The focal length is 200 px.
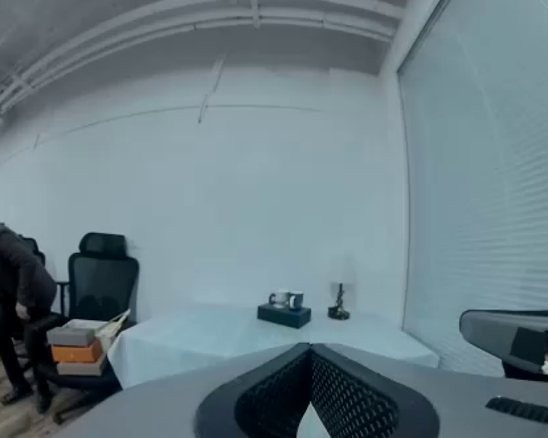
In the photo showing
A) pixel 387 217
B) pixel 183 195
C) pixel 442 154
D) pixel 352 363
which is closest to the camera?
pixel 352 363

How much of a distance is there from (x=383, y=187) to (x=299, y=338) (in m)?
1.04

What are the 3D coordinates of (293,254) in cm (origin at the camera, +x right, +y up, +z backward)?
(11.2, -21.1, -116.3)

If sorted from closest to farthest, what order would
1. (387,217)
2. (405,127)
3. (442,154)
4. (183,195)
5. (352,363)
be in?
1. (352,363)
2. (442,154)
3. (405,127)
4. (387,217)
5. (183,195)

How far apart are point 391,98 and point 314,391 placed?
1571mm

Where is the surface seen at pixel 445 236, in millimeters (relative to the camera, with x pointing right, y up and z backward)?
(662, -49, -609)

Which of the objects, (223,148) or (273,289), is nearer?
(273,289)

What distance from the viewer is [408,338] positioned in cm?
65.0

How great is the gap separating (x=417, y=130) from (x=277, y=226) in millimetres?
946

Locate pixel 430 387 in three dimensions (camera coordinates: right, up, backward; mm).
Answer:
(57, -61, -44)

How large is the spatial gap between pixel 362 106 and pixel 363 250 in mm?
1046

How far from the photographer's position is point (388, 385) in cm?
5.0

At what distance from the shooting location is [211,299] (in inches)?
45.54

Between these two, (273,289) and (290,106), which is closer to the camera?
(273,289)

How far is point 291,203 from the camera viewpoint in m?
1.22

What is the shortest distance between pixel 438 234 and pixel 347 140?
34.05 inches

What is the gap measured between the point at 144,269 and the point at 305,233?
1084mm

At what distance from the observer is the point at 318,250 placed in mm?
1154

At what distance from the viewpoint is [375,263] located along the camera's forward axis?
110.6cm

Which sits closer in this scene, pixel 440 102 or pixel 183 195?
pixel 440 102

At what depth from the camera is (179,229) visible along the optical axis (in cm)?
125.1

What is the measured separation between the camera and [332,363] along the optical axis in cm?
7.3

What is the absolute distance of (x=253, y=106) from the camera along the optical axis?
1.36 meters
